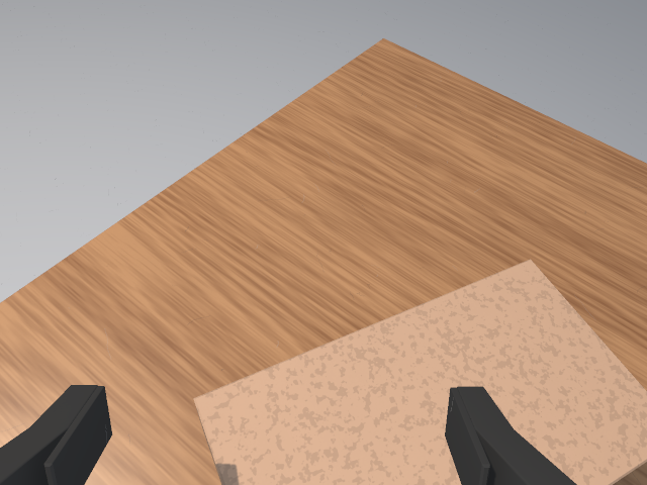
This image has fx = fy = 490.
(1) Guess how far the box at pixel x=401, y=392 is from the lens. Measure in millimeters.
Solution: It's roughly 202 mm from the lens.
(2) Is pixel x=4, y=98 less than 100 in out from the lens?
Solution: yes
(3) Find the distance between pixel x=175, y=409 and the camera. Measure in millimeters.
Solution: Its depth is about 232 mm.
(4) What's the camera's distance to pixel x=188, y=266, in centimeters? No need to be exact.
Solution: About 28 cm.
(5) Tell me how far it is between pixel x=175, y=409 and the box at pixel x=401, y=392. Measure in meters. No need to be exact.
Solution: 0.11 m
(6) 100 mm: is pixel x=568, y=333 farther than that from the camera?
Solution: yes
